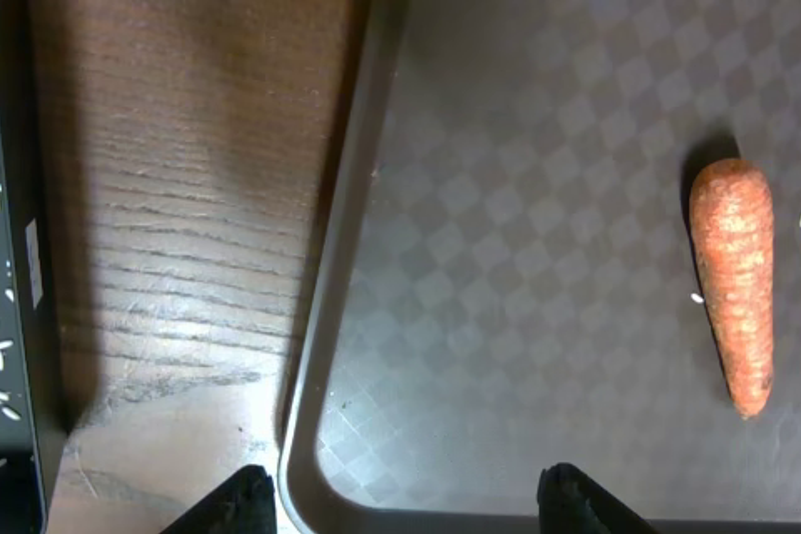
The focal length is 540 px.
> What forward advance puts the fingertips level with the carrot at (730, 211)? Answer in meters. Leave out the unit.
0.113
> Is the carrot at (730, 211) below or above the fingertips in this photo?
above
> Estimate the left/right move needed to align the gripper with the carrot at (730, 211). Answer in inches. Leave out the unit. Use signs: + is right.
+4.5
